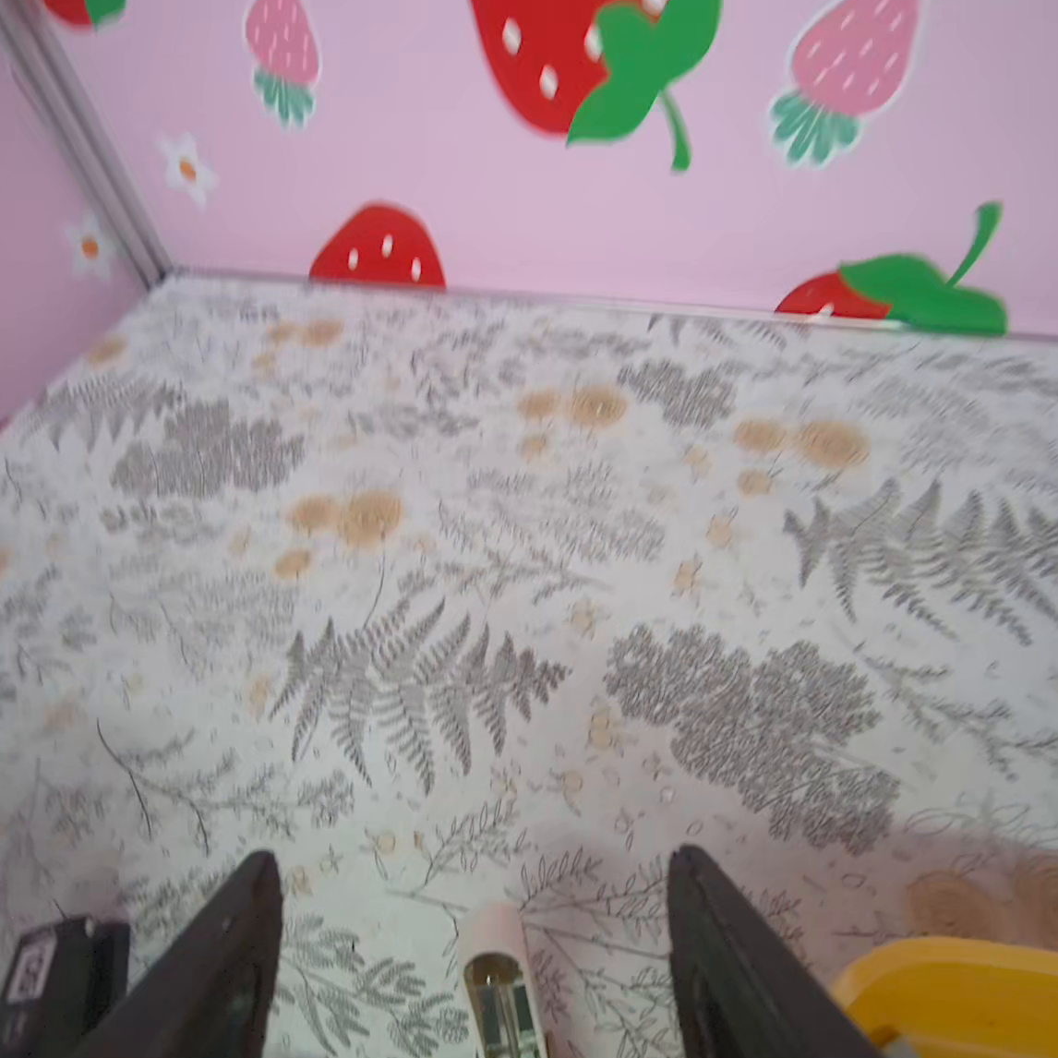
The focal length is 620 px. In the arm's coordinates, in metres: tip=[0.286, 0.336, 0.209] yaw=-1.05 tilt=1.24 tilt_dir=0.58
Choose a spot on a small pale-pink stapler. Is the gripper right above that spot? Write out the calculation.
Small pale-pink stapler: at (498, 982)
Spot straight below the gripper: (561, 1052)
Gap right in the picture ≈ -0.014 m
Gap up in the picture ≈ 0.009 m
Picture right, in the arm's axes = (cos(yaw), sin(yaw)) = (cos(-1.05), sin(-1.05)) = (0.498, -0.867)
Picture up, in the arm's axes = (-sin(yaw), cos(yaw)) = (0.867, 0.498)
Move = gap right × picture right + gap up × picture up = -0.014 × (0.498, -0.867) + 0.009 × (0.867, 0.498) = (0.001, 0.017) m
Target = tip + move = (0.286, 0.336) + (0.001, 0.017) = (0.287, 0.353) m
Distance to move = √(0.001² + 0.017²) = 0.017 m
Lined up (within 0.02 m)? 0.017 < 0.02, so yes
